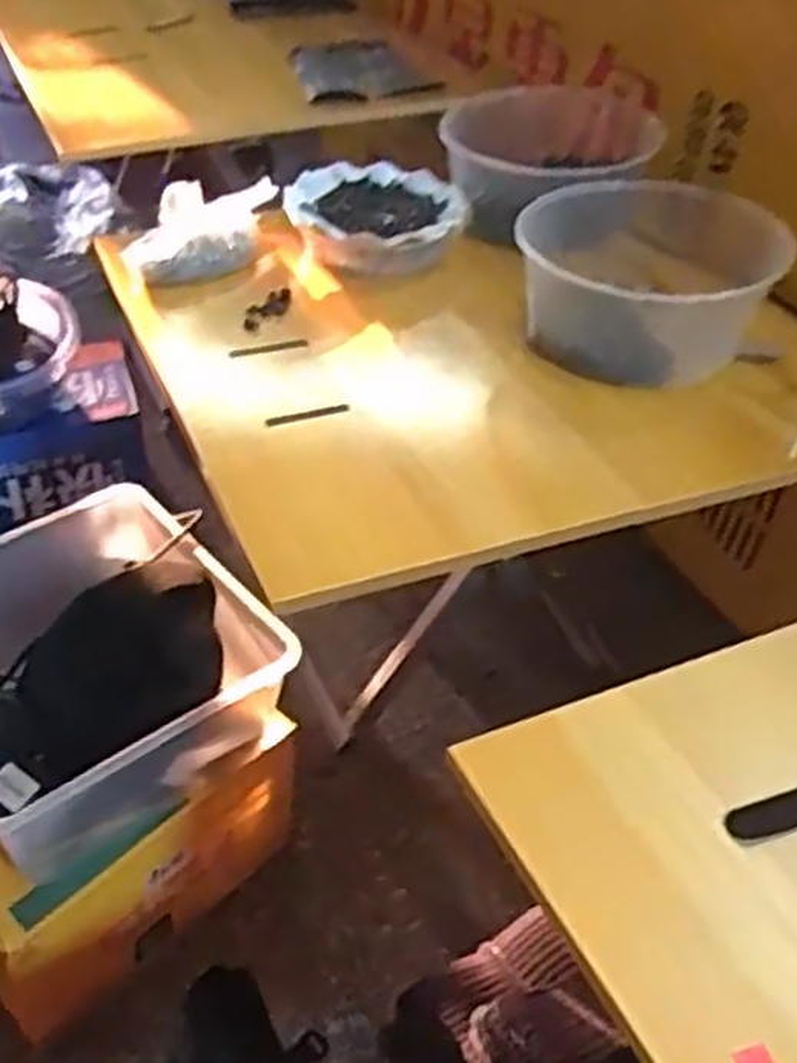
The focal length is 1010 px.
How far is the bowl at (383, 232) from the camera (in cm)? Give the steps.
Edge pixels: (284, 212), (470, 212)
True span ≈ 20.0 cm
Span in pixels = 470 − 284 = 186 px
Depth = focal length × true span / span in pixels = 1010 × 20.0 / 186 = 108.6 cm
